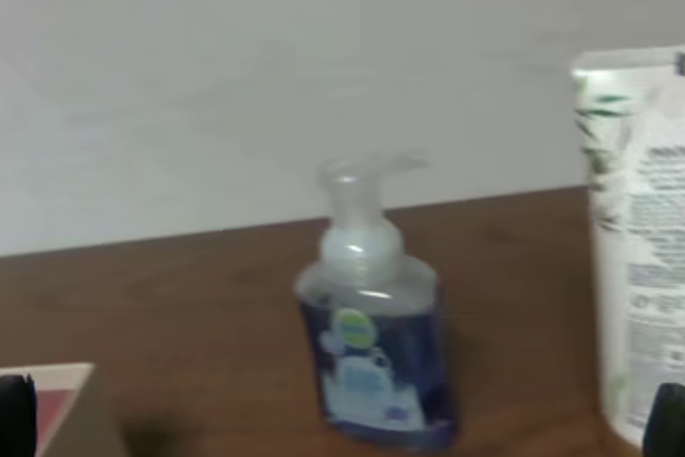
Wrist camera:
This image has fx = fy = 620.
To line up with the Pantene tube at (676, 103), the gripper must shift right.
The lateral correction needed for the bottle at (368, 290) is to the right.
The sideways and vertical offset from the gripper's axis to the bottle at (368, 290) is 1.3 cm to the right and 9.4 cm down.
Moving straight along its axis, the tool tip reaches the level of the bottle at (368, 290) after 18.9 cm.
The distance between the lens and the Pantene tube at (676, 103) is 23.4 cm.
